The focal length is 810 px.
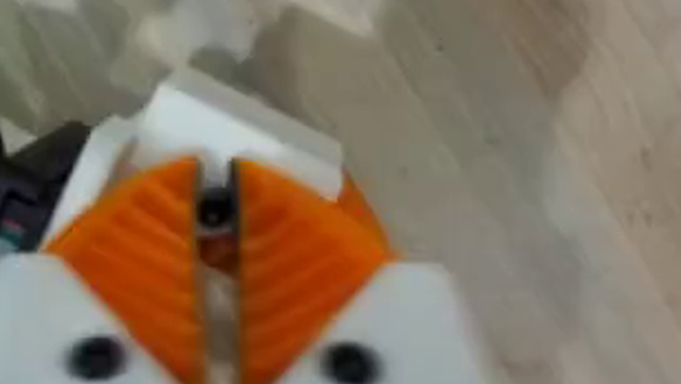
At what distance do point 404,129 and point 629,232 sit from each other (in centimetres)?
10.6

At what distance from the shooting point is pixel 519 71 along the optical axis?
0.359m

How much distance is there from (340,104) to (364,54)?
26mm

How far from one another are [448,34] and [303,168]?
17.1cm

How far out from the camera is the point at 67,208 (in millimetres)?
185

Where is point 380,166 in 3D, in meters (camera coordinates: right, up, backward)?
(0.017, 0.012, -0.380)

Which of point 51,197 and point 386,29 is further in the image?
point 386,29

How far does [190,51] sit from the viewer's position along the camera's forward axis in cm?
36.9

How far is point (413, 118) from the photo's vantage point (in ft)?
1.215

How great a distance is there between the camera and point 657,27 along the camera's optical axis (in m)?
0.348

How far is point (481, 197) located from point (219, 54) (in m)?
0.136

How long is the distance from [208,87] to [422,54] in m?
0.173

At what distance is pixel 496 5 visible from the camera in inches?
13.79

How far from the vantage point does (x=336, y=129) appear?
376 mm

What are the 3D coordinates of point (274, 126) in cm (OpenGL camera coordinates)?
(-1.8, 1.7, -21.3)

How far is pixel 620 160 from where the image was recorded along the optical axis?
0.368 metres

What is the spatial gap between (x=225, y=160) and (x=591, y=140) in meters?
0.211

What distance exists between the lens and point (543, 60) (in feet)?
1.169

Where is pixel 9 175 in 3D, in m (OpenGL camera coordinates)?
(-0.081, 0.004, -0.189)
